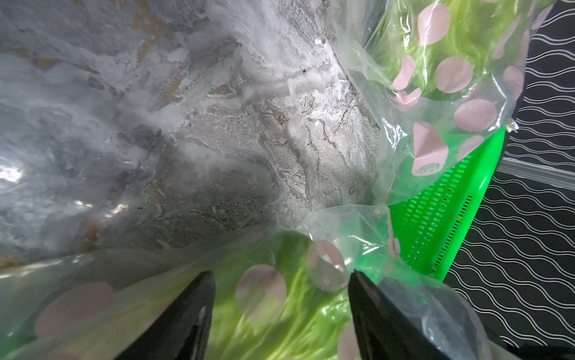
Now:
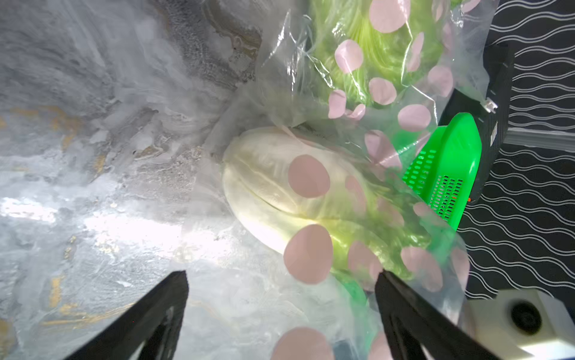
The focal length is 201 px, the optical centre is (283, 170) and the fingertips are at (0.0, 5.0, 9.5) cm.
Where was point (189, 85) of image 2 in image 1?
[276, 25]
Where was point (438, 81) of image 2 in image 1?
[512, 82]
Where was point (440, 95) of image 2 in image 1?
[510, 97]
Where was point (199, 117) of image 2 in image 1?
[276, 66]
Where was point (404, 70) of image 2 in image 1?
[489, 54]
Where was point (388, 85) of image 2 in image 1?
[466, 66]
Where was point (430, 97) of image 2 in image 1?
[504, 94]
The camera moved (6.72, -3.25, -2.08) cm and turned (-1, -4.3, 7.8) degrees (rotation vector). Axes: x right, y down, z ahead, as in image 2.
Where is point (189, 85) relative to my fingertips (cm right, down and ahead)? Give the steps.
Match in image 1: (276, 25)
Lens distortion: small
With the camera's turn undone = (276, 25) rotated by (1, 4.3, -7.8) degrees = (271, 21)
Parallax in x = 271 - 189 = 82 px
Pixels from centre = 271 - 283 = -12 px
Depth = (focal length * move right - pixels from centre * move ahead) / parallax = (201 * 6.72 - (-12) * (-2.08)) / 82 = (1350.72 - 24.96) / 82 = 1325.76 / 82 = 16.2 cm
Right of the camera ~ -7.5 cm
Down from the camera ~ -6.3 cm
Offset = (right, down, depth) - fingertips = (-7.5, -6.3, 16.2) - (0.0, 5.0, 9.5) = (-7.5, -11.3, 6.7) cm
Would the fingertips close on that exact spot? no
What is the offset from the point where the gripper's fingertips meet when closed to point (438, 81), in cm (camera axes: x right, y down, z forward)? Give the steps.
Match in image 1: (512, 82)
Lens distortion: small
With the camera's turn undone = (512, 82) rotated by (1, 4.3, -7.8) degrees = (536, 35)
Parallax in x = 536 - 438 = 98 px
Pixels from centre = 536 - 283 = 253 px
Depth = (focal length * move right - pixels from centre * move ahead) / parallax = (201 * 6.72 - 253 * (-2.08)) / 98 = (1350.72 - (-526.24)) / 98 = 1876.96 / 98 = 19.2 cm
Right of the camera ~ 14.9 cm
Down from the camera ~ -7.9 cm
Offset = (right, down, depth) - fingertips = (14.9, -7.9, 19.2) - (0.0, 5.0, 9.5) = (14.9, -12.9, 9.7) cm
Would the fingertips close on that exact spot? no
